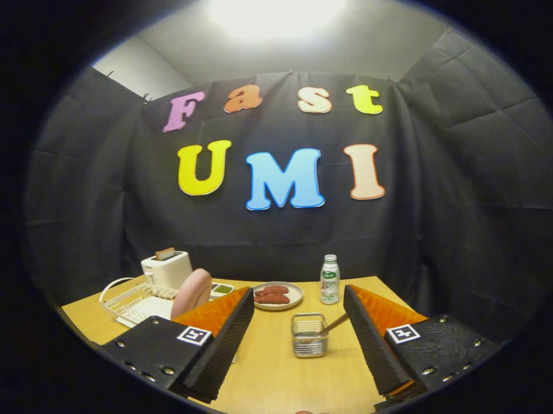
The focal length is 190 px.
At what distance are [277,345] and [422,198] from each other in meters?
0.932

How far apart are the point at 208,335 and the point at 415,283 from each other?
1.052 metres

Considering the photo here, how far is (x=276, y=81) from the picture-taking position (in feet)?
2.902

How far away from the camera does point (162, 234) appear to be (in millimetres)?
885

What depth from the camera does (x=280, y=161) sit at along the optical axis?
0.842 meters

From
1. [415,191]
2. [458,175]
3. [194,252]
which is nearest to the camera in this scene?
[458,175]

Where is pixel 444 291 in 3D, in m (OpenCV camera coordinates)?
(0.733, 0.433, 0.500)

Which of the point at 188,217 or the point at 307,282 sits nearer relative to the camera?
the point at 307,282

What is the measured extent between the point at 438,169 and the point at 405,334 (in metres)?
0.919

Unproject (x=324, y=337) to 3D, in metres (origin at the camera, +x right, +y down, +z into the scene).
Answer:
(0.081, 0.292, 0.273)

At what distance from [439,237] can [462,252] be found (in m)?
0.162

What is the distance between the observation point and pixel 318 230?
0.803 meters

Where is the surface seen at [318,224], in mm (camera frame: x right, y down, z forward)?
(181, 88, 805)

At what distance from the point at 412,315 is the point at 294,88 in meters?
1.160

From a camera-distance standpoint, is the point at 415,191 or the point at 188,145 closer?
the point at 415,191

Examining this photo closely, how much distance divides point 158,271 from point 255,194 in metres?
0.554

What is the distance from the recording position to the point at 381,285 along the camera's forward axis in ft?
1.989

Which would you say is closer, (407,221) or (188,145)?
(407,221)

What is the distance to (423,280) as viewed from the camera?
64.9cm

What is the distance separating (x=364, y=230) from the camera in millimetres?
775

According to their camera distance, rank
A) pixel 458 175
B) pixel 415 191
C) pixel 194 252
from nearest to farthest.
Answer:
pixel 458 175 < pixel 415 191 < pixel 194 252

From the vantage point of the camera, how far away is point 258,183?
2.777ft

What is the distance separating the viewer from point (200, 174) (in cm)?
88.4
